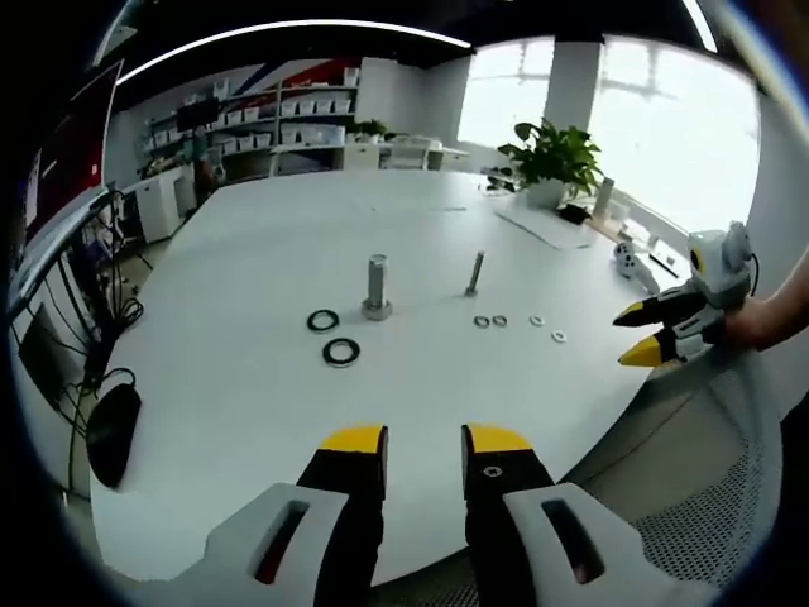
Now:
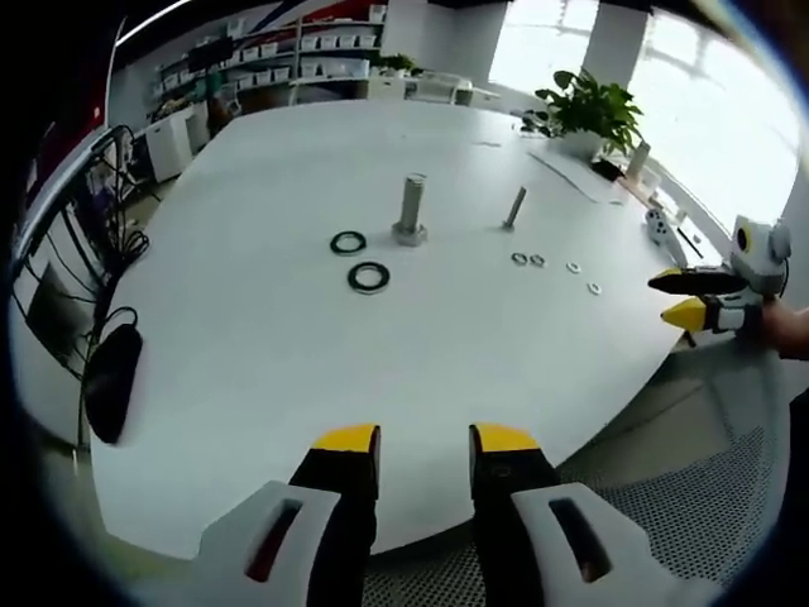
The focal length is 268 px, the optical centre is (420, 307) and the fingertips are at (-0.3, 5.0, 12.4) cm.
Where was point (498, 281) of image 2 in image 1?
[461, 345]
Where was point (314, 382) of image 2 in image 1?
[295, 445]
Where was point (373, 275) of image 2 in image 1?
[345, 350]
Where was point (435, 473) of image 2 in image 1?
[428, 506]
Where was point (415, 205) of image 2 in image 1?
[379, 283]
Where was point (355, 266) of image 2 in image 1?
[329, 342]
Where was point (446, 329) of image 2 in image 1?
[412, 394]
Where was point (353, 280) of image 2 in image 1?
[327, 355]
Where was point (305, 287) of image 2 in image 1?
[284, 362]
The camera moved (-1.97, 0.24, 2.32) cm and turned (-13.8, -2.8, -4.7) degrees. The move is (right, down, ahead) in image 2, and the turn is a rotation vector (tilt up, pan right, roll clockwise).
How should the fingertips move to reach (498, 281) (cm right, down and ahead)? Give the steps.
In image 1: (461, 345)
Lens distortion: too large to triangulate
Depth ~ 24.7 cm
Right of the camera ~ 7.4 cm
Down from the camera ~ -2.5 cm
Offset = (right, down, depth) - fingertips = (7.4, -2.5, 24.7) - (-0.3, 5.0, 12.4) = (7.7, -7.5, 12.3) cm
Is that point where the fingertips would close? no
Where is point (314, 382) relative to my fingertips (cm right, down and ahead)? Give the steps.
In image 1: (295, 445)
Lens distortion: too large to triangulate
Depth ~ 16.3 cm
Right of the camera ~ -7.1 cm
Down from the camera ~ 5.0 cm
Offset = (right, down, depth) - fingertips = (-7.1, 5.0, 16.3) - (-0.3, 5.0, 12.4) = (-6.8, 0.0, 3.9) cm
Is that point where the fingertips would close? no
